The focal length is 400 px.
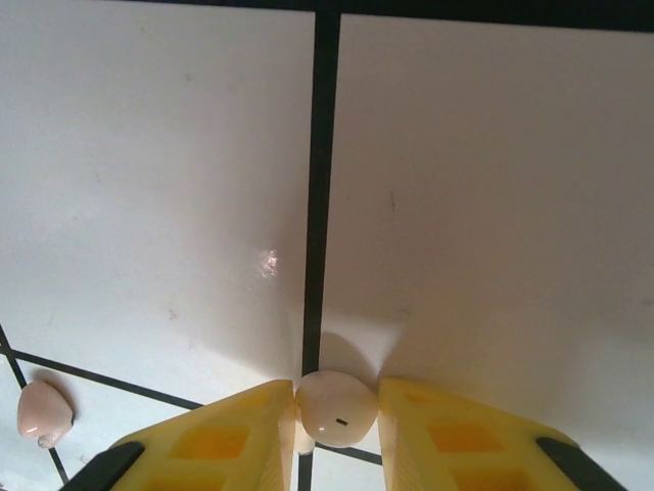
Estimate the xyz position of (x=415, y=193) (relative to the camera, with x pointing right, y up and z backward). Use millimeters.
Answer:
(15, 9, -68)

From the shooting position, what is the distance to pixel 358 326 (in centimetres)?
8.5

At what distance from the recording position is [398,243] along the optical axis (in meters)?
0.07

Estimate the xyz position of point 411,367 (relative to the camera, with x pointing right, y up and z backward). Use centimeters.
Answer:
(1.8, -2.5, -8.6)

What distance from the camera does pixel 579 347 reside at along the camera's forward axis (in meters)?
0.07

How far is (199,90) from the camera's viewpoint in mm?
70

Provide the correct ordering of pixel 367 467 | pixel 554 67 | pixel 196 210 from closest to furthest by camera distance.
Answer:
1. pixel 554 67
2. pixel 196 210
3. pixel 367 467

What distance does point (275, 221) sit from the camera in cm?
7.8

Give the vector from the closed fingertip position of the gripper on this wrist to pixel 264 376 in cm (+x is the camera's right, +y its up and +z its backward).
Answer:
(-1.8, 0.3, -0.7)

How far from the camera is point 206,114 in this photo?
0.07 metres

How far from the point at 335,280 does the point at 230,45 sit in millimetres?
46

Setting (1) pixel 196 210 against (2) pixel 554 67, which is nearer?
(2) pixel 554 67

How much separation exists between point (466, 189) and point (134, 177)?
64mm

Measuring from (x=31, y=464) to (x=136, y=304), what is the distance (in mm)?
123

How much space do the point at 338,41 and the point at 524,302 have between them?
0.05 metres

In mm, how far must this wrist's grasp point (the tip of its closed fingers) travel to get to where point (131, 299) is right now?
56

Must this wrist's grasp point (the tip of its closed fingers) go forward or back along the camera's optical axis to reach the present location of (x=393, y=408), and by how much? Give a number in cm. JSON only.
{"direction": "back", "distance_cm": 1.9}

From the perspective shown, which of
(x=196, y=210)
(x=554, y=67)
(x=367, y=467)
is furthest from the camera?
(x=367, y=467)

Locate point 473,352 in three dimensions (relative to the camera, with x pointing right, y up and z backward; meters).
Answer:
(0.029, -0.020, -0.080)

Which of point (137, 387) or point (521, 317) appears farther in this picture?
point (137, 387)

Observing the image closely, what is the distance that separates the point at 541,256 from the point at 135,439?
7.3 centimetres

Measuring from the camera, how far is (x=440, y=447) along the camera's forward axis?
0.07 meters

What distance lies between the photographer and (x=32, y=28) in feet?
0.24

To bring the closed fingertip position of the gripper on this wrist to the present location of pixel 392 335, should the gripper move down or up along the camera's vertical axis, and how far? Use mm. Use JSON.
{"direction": "up", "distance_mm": 17}

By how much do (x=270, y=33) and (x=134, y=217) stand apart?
0.161 ft

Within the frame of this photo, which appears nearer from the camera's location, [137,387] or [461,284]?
[461,284]

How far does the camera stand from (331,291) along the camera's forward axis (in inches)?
3.23
